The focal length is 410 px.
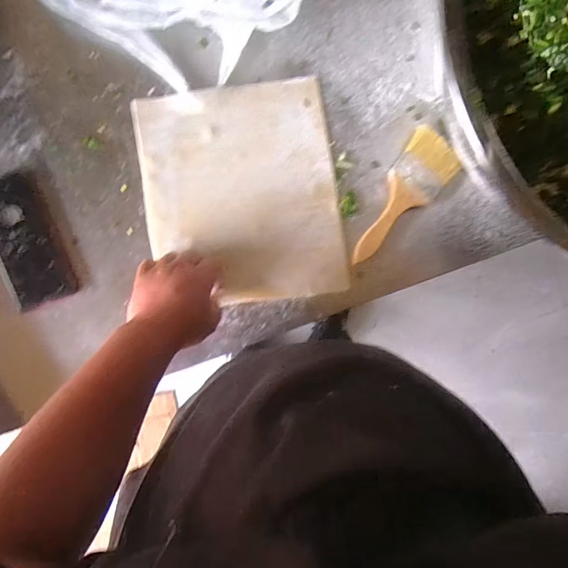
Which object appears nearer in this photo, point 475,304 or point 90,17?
point 90,17

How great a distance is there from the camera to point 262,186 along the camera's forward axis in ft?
1.73

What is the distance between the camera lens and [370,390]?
1.005ft

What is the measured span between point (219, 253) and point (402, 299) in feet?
3.14

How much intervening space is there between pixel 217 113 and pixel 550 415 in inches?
58.75

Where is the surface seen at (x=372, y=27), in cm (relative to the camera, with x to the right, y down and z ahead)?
(11.7, -33.8, 53.6)

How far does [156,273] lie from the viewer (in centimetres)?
45.3

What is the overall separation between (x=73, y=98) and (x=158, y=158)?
0.410 feet

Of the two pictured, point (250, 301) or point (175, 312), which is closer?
point (175, 312)

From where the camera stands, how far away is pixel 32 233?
49.1 cm

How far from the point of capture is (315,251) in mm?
535

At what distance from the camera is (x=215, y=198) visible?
0.52 metres

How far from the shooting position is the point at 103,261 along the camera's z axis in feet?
1.67

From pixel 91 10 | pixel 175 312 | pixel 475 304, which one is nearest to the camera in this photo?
pixel 175 312

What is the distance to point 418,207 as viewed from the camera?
1.767ft

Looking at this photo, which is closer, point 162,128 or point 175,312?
point 175,312

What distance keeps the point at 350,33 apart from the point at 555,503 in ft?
5.29

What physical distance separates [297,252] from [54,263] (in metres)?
0.30

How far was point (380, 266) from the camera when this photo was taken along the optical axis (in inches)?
21.62

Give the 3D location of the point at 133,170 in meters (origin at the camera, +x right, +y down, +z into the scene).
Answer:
(-0.188, -0.141, 0.510)

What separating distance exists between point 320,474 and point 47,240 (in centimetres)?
42.5

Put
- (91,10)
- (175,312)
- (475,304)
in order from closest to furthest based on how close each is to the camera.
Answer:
(175,312), (91,10), (475,304)

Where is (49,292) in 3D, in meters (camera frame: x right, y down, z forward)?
(-0.285, 0.011, 0.498)
